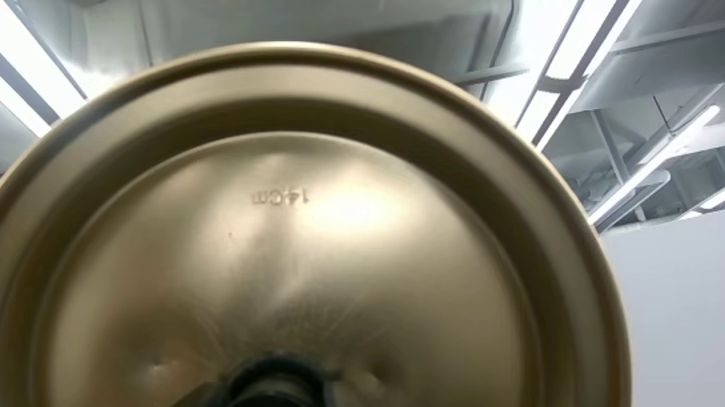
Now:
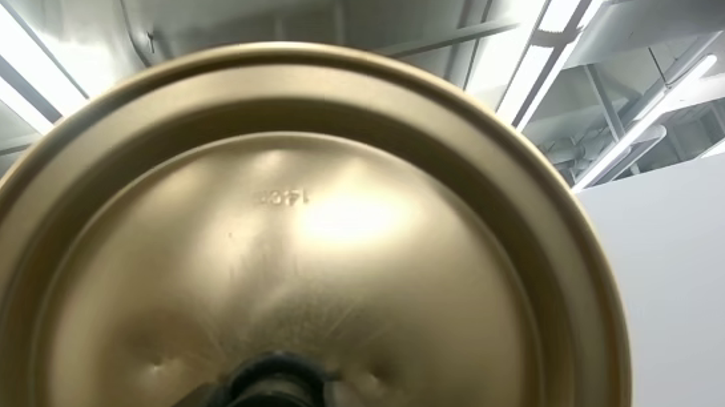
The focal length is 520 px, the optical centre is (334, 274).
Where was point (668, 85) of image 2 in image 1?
[672, 132]
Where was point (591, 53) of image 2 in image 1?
[596, 100]
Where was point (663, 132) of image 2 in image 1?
[667, 176]
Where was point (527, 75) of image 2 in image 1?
[534, 117]
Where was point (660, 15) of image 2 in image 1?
[664, 66]
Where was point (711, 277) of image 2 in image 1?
[700, 332]
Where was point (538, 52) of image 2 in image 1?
[544, 97]
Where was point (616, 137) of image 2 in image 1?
[621, 180]
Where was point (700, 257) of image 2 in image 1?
[691, 312]
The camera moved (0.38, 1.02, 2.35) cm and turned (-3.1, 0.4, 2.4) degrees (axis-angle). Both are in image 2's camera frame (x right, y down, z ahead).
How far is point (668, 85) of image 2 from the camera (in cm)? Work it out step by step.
Same point in image 1: (672, 132)
Lens distortion: small
Corrected for the turn = (672, 132) rotated by (3.1, -0.4, -2.4) degrees = (666, 88)
Disparity in y = 88 - 85 = 3 px, too small to triangulate
Estimated depth ≈ 367.2 cm
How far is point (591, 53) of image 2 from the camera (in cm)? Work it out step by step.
Same point in image 1: (596, 100)
Lens distortion: small
Corrected for the turn = (596, 100) rotated by (3.1, -0.4, -2.4) degrees = (589, 58)
Disparity in y = 58 - 53 = 5 px, too small to triangulate
Estimated depth ≈ 272.2 cm
